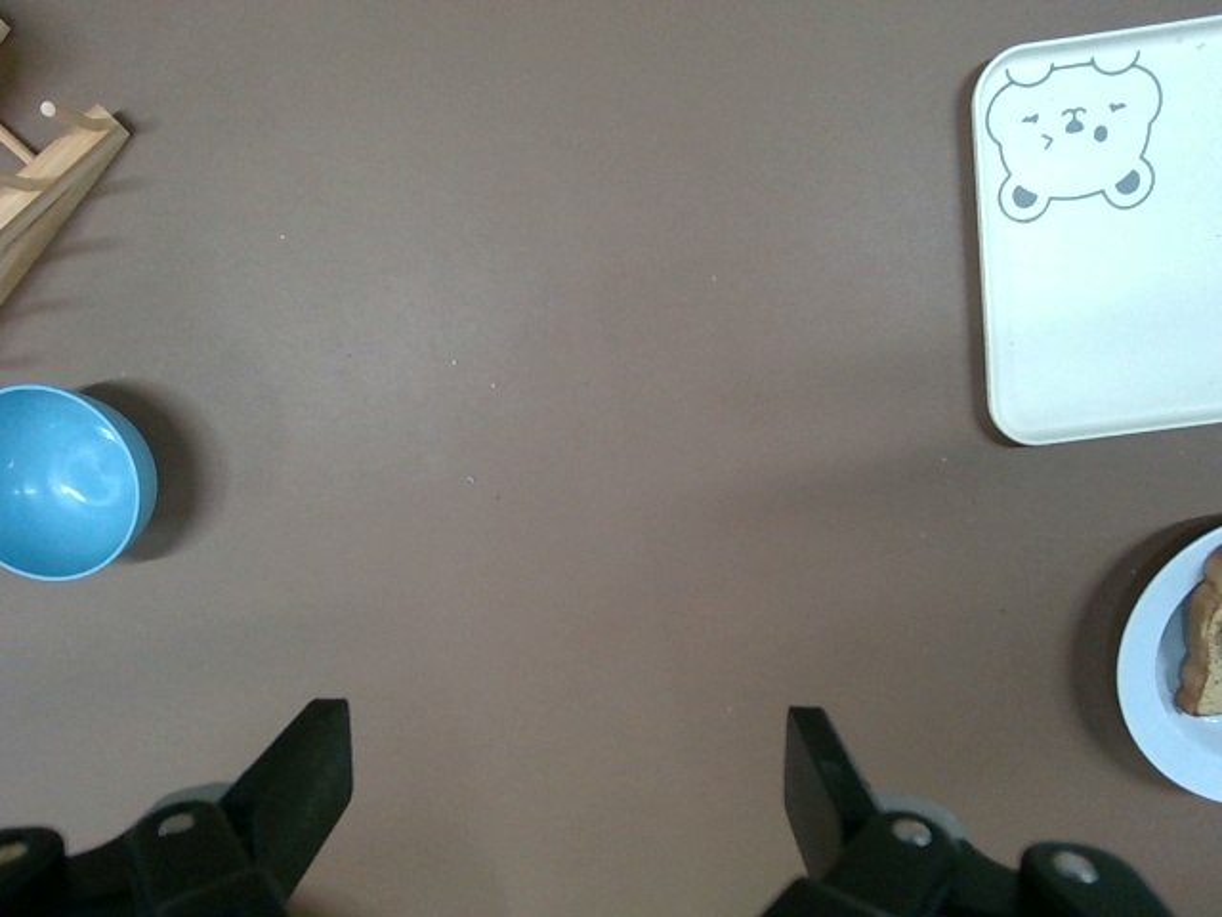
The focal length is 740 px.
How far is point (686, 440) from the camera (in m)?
0.537
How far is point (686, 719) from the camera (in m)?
0.569
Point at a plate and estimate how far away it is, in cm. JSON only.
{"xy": [1180, 744], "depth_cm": 54.3}
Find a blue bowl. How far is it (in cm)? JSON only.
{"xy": [79, 472], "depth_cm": 53.5}
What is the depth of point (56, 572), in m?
0.518
